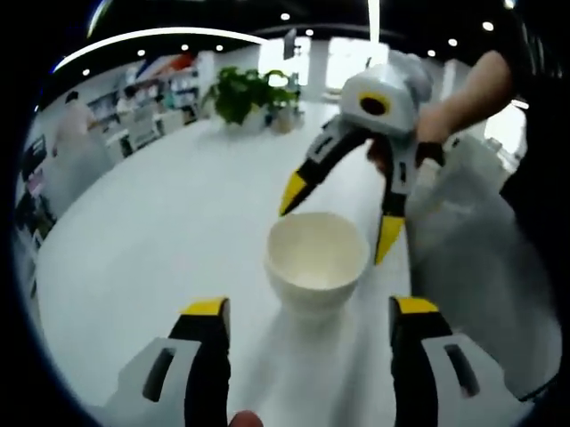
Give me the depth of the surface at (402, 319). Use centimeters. 7.8 centimeters
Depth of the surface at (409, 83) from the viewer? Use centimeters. 10.7 centimeters
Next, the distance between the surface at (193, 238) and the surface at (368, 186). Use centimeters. 37.7 centimeters
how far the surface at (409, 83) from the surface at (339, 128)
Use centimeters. 9.1 centimeters
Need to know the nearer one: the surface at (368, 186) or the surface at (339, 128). the surface at (339, 128)
